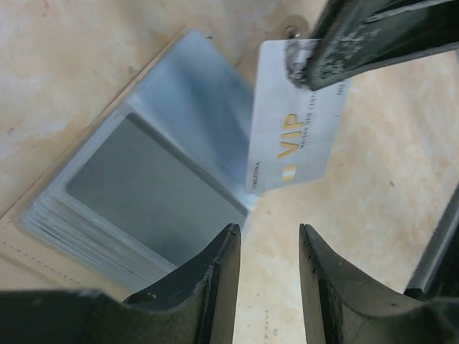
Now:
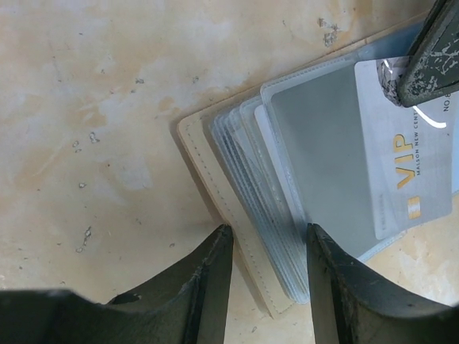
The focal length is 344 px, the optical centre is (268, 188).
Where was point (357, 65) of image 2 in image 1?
moved
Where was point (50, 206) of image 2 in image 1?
out of view
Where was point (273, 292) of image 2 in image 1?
hidden
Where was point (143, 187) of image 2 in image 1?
out of view
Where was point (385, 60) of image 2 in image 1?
moved
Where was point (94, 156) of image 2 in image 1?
out of view
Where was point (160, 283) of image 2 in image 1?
on the gripper
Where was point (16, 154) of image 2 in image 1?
out of view
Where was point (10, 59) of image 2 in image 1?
out of view
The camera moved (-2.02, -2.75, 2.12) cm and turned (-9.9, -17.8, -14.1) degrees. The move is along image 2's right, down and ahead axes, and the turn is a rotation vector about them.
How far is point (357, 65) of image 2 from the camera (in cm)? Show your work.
In image 1: it moved, so can't triangulate
Depth by eye: about 15.6 cm
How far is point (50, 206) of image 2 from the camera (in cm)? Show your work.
In image 1: out of view, so can't triangulate
Depth by eye: about 13.1 cm
